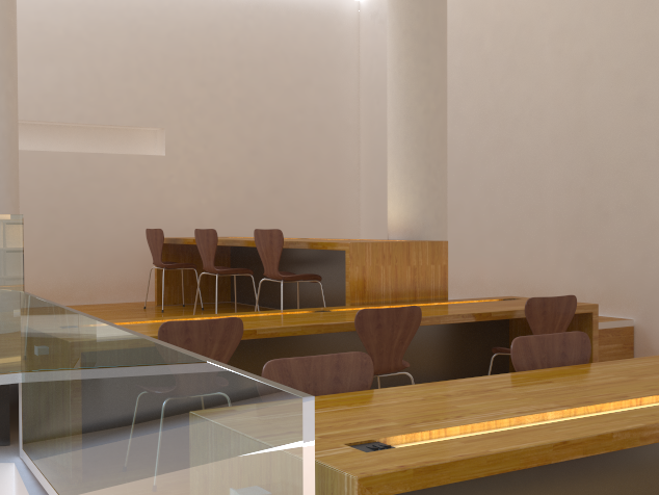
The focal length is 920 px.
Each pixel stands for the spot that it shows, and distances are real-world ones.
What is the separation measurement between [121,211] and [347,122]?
2690 millimetres

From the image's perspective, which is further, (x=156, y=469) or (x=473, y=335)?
(x=473, y=335)

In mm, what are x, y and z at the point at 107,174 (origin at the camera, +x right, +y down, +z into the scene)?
(-2039, -673, 8482)

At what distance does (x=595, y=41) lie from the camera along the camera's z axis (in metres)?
7.16

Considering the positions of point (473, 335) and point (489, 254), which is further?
point (489, 254)

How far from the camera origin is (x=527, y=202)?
781 centimetres

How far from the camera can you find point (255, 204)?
9296 mm

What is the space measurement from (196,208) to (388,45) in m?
3.15

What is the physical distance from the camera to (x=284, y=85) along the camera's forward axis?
9.45m

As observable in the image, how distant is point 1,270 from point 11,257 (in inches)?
3.2

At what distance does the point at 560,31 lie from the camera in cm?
746

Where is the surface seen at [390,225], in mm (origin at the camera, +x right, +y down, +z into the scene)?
(431, -158, 6527)

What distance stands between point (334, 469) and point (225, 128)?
7.51m

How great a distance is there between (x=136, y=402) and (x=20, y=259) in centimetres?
207

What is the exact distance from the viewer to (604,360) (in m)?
6.71

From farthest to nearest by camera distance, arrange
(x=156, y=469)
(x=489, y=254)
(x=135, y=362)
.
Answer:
(x=489, y=254) > (x=135, y=362) > (x=156, y=469)

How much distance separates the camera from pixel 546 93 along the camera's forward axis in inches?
299

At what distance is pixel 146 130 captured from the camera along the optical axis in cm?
890

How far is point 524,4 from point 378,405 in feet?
19.9

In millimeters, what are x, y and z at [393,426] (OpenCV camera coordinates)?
(153, 430, 2207)

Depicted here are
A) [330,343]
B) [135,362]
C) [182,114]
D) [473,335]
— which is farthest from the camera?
[182,114]

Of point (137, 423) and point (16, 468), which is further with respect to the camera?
point (16, 468)

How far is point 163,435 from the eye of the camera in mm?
2470
